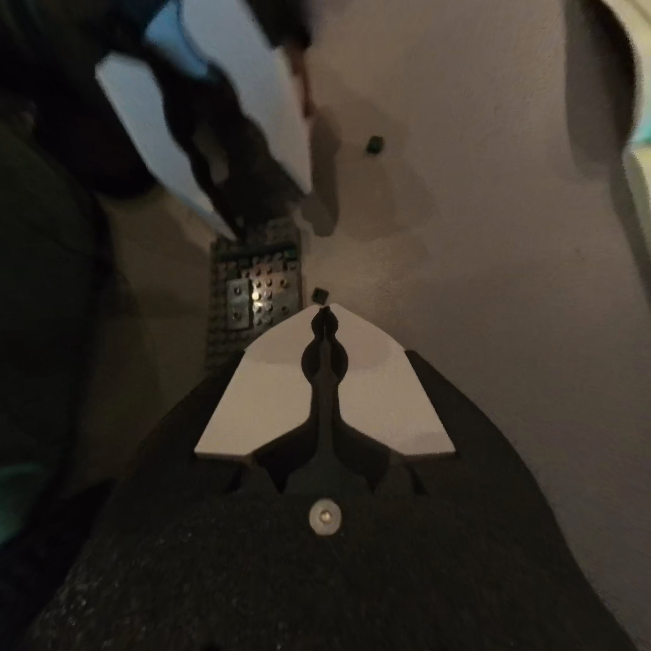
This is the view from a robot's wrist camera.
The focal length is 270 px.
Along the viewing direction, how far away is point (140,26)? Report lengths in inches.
Point (140,26) sits about 5.0 inches away.

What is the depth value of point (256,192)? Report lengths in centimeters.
Approximately 19.0 centimeters.

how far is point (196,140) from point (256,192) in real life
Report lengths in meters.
0.078 meters

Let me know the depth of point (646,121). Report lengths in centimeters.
Close to 12.1 centimeters.

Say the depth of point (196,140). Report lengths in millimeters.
214 millimeters, roughly.

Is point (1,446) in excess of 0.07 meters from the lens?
yep

